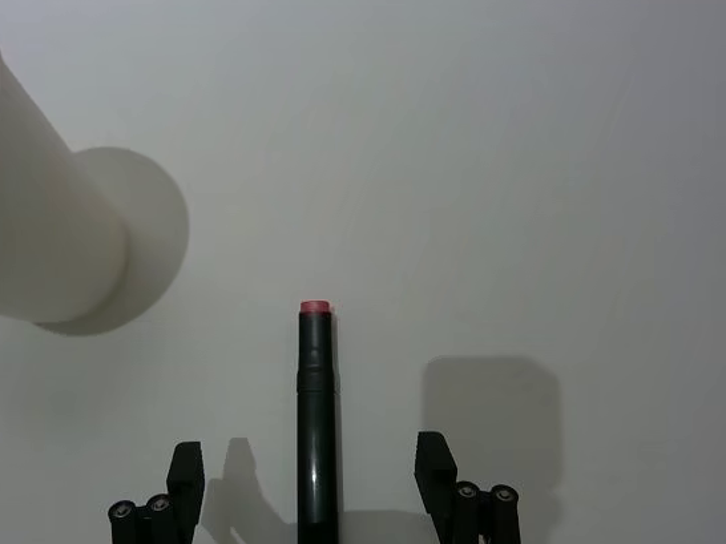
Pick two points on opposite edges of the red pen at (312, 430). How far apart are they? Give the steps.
True span ≈ 1.5 cm
Opposite edges: (296, 430), (336, 430)
Span in pixels = 336 − 296 = 40 px
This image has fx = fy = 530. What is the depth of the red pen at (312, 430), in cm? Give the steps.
Distance = focal length × true span ÷ span in pixels = 530 × 1.5 ÷ 40 = 19.9 cm
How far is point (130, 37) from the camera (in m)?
0.275
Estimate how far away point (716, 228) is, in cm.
21.9
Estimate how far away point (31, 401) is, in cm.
23.0
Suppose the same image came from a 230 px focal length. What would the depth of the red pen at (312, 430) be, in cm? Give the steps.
Distance = focal length × true span ÷ span in pixels = 230 × 1.5 ÷ 40 = 8.6 cm
